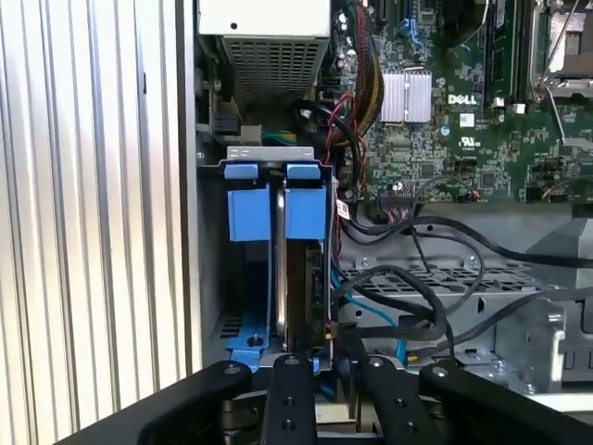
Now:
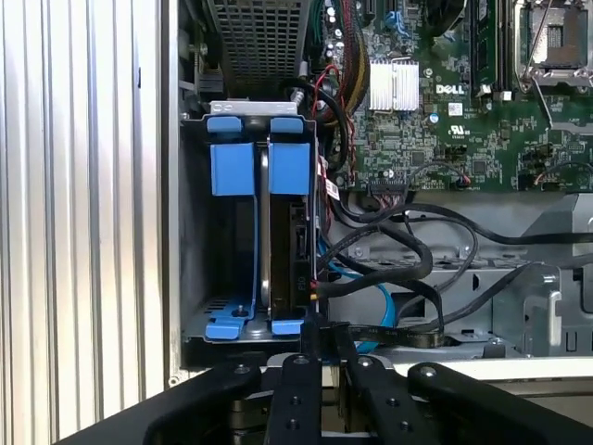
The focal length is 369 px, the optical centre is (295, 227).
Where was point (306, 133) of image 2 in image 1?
[322, 177]
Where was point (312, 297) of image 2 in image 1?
[327, 336]
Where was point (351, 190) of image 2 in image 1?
[360, 202]
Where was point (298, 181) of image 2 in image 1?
[315, 226]
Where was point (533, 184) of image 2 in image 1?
[540, 197]
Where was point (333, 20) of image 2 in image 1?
[344, 28]
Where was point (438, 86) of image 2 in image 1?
[450, 96]
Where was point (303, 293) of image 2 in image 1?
[319, 335]
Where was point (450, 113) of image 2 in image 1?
[462, 124]
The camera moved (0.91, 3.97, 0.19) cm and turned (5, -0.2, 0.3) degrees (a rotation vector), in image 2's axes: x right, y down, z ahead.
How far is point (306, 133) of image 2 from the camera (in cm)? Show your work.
Match in image 1: (322, 177)
Lens distortion: small
Without the rotation = (322, 177) rotated by (-5, 0.2, -0.3) degrees = (323, 209)
Shift in y = 209 - 133 = 76 px
Pixels from centre = 209 - 227 = -18 px
Depth = (focal length * move down - pixels from centre * move ahead) / shift = (369 * 3.97 - (-18) * 0.19) / 76 = (1464.93 - (-3.42)) / 76 = 1468.35 / 76 = 19.3 cm
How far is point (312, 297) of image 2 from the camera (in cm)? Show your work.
Match in image 1: (327, 336)
Lens distortion: small
Without the rotation = (327, 336) rotated by (-5, 0.2, -0.3) degrees = (330, 372)
Shift in y = 372 - 297 = 75 px
Pixels from centre = 372 - 227 = 145 px
Depth = (focal length * move down - pixels from centre * move ahead) / shift = (369 * 3.97 - 145 * 0.19) / 75 = (1464.93 - 27.55) / 75 = 1437.38 / 75 = 19.2 cm
